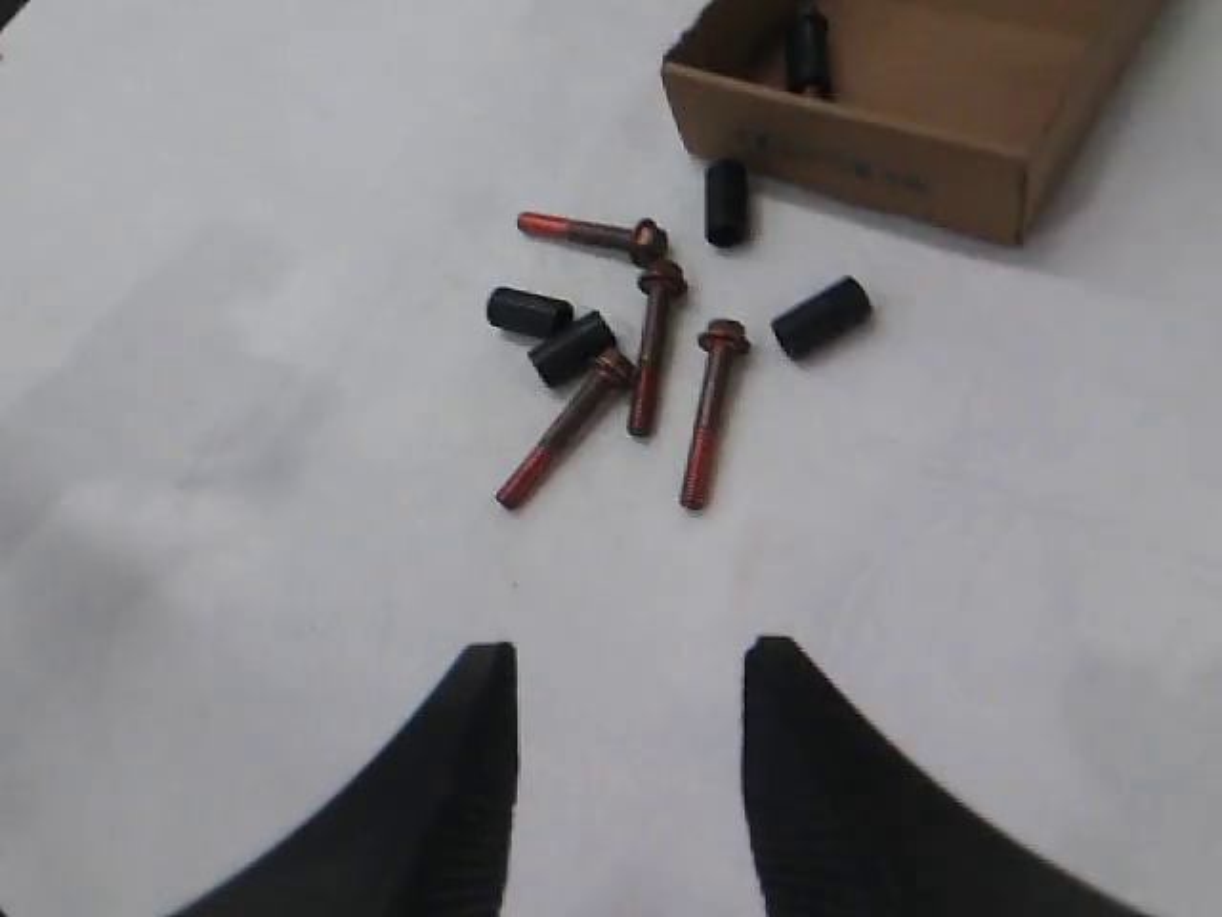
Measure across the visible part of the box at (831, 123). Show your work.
Physical span ≈ 16.5 cm
Endpoints: (676, 123), (1095, 123)
Span in the image = 1095 - 676 = 419 px
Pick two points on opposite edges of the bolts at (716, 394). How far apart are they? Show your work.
Physical span ≈ 7.3 cm
Endpoints: (703, 506), (726, 319)
Span in the image = √((726 - 703)² + (506 - 319)²) = 188 px
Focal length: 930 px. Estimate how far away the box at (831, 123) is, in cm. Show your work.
Depth = focal length × physical span / span in the image = 930 × 16.5 / 419 = 36.6 cm
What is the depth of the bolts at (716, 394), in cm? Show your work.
Depth = focal length × physical span / span in the image = 930 × 7.3 / 188 = 36.1 cm
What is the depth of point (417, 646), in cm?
34.6
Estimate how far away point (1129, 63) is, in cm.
38.1
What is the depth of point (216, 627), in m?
0.373
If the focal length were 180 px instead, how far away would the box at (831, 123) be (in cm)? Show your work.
Depth = focal length × physical span / span in the image = 180 × 16.5 / 419 = 7.1 cm
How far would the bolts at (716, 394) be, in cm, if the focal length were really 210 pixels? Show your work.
Depth = focal length × physical span / span in the image = 210 × 7.3 / 188 = 8.2 cm
